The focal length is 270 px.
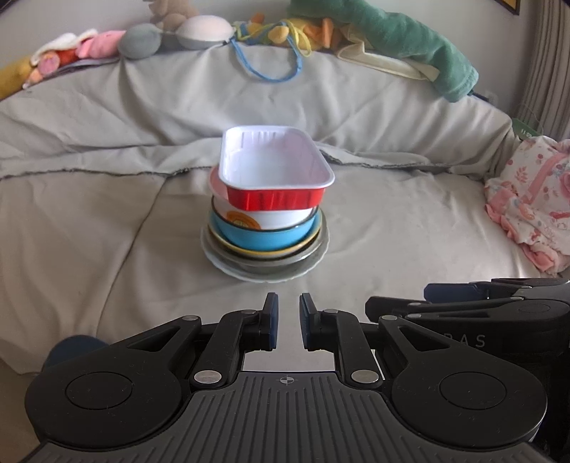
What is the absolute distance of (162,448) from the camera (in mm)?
35

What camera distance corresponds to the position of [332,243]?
43.5 centimetres

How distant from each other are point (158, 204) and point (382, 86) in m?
0.638

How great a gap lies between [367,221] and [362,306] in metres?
0.188

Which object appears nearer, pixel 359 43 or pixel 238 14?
pixel 359 43

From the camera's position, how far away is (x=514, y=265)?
1.433ft

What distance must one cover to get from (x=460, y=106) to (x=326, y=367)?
32.59 inches

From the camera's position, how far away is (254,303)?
345mm

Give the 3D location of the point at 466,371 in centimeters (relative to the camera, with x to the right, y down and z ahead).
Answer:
(5.0, 3.8, 5.4)

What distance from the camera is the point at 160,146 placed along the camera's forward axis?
24.72 inches

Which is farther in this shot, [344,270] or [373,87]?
[373,87]

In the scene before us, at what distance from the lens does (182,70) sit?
53.8cm

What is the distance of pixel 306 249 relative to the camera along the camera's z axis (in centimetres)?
33.8

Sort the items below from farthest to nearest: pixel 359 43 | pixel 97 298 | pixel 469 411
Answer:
pixel 359 43
pixel 97 298
pixel 469 411

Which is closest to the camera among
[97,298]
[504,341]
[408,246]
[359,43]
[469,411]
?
[469,411]

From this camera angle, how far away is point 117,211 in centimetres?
46.5

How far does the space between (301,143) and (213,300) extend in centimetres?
24.5

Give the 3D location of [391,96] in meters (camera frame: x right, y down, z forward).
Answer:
(0.290, -0.384, 0.629)

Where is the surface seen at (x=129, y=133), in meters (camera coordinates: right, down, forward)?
(-0.447, -0.289, 0.624)

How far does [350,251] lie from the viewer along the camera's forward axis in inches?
16.71

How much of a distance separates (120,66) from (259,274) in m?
0.687

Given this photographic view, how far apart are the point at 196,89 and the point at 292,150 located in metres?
0.400

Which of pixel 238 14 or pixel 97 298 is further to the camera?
pixel 238 14
